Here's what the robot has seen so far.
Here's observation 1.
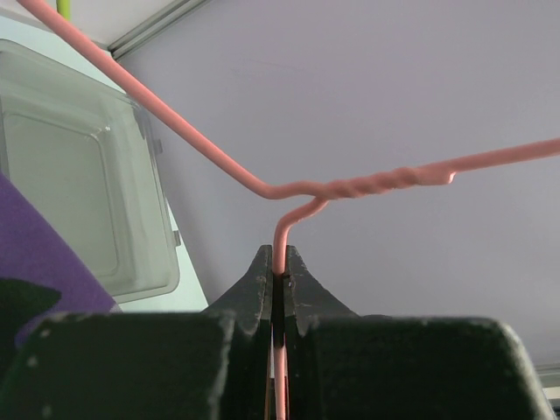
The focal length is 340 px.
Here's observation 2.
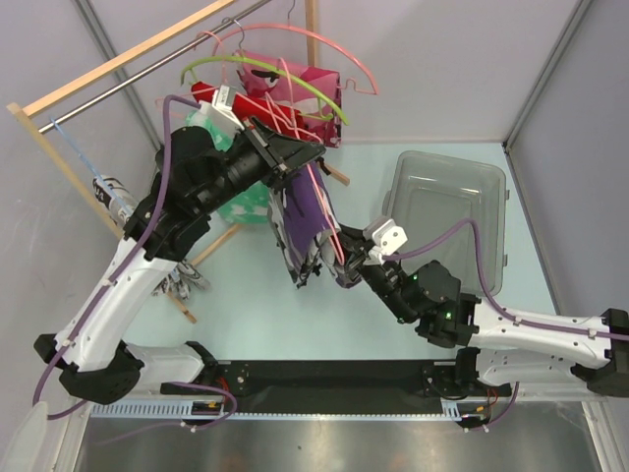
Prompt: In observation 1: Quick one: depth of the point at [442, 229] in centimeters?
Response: Around 71.6 centimetres.

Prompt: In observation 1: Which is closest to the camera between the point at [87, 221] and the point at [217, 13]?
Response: The point at [87, 221] is nearer.

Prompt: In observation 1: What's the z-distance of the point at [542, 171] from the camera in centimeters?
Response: The depth is 64.2 centimetres.

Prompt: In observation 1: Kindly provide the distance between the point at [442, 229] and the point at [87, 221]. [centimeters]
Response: Estimated: 70.9 centimetres.

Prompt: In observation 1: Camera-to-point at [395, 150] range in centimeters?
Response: Depth: 72.1 centimetres.

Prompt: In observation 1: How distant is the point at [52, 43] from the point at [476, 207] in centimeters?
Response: About 95.3 centimetres.

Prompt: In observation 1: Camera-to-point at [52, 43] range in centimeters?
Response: About 71.5 centimetres.

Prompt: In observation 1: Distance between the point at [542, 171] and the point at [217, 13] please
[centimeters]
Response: ~77.8 centimetres

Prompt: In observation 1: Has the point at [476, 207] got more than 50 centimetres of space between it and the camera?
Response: Yes.

